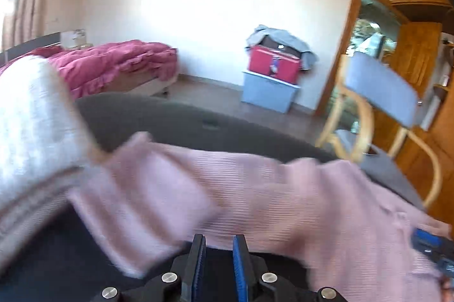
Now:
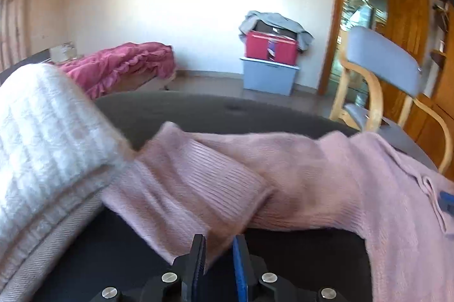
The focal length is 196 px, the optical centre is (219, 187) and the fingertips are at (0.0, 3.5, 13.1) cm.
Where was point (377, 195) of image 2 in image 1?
[337, 226]
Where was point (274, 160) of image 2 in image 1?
[232, 180]
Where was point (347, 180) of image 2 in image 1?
[305, 208]
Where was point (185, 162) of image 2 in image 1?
[146, 172]
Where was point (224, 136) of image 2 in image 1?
[190, 151]
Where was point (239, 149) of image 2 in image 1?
[200, 165]
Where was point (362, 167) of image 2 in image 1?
[327, 196]
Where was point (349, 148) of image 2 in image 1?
[317, 176]
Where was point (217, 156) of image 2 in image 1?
[176, 170]
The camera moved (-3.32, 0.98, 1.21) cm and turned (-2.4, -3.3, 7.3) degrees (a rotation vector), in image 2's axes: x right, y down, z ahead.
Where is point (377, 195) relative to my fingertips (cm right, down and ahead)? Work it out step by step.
In image 1: (337, 226)
Lens distortion: too large to triangulate
Depth ≈ 15.5 cm
Right of the camera ≈ 16.5 cm
Down from the camera ≈ 0.9 cm
Offset = (right, down, depth) − fingertips = (16.5, 0.9, 15.5) − (0.0, 3.5, 13.1) = (16.5, -2.6, 2.4) cm
Between the fingers? no
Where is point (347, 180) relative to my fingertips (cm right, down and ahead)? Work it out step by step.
In image 1: (305, 208)
Lens distortion: too large to triangulate
Depth ≈ 17.0 cm
Right of the camera ≈ 13.1 cm
Down from the camera ≈ -0.7 cm
Offset = (right, down, depth) − fingertips = (13.1, -0.7, 17.0) − (0.0, 3.5, 13.1) = (13.1, -4.2, 3.9) cm
Between the fingers? no
